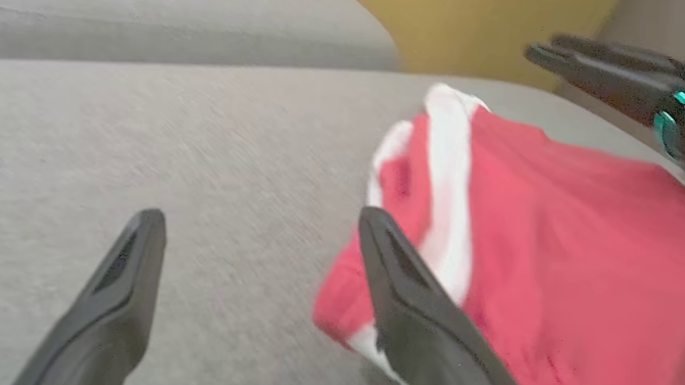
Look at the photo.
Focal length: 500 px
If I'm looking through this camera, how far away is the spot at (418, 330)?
Roughly 3.3 in.
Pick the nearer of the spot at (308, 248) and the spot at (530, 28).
The spot at (308, 248).
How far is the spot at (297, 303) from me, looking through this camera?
Roughly 7.0 in.
